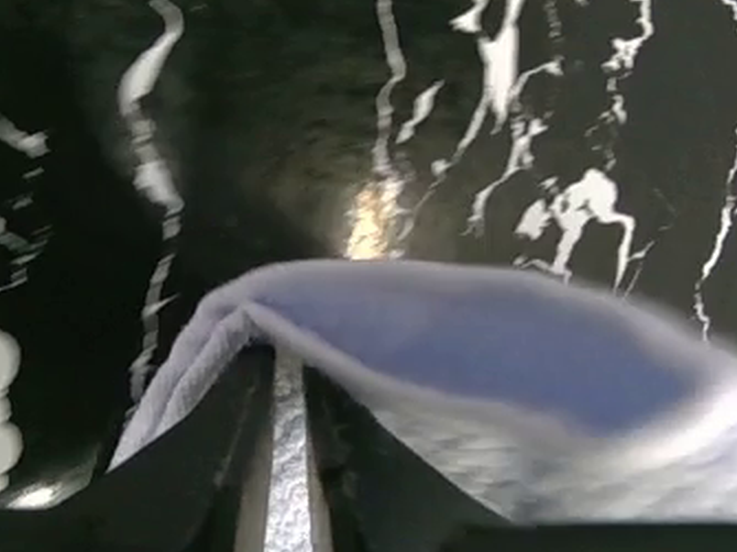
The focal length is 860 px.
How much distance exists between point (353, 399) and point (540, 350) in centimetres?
7.3

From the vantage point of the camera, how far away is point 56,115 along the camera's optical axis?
12.5cm

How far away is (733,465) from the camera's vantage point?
21.4cm

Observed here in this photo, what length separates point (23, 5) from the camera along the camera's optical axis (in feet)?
0.39

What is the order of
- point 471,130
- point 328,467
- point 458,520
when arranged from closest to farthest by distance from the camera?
1. point 458,520
2. point 328,467
3. point 471,130

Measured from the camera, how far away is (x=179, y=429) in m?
0.10

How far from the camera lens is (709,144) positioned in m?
0.19

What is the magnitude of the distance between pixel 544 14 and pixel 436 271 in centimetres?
5.2

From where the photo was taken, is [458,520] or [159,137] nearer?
[458,520]

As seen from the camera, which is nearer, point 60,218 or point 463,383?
point 60,218

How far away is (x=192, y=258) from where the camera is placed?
0.464ft

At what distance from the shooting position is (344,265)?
0.497 feet

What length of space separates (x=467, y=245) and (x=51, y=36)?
3.36 inches

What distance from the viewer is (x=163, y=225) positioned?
138 millimetres

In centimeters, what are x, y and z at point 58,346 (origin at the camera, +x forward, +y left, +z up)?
(13.4, 5.0, -1.1)

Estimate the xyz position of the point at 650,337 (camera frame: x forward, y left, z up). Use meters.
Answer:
(0.194, -0.061, -0.013)

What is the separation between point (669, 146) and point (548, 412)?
62 millimetres

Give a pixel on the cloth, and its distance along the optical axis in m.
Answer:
(577, 394), 0.193 m
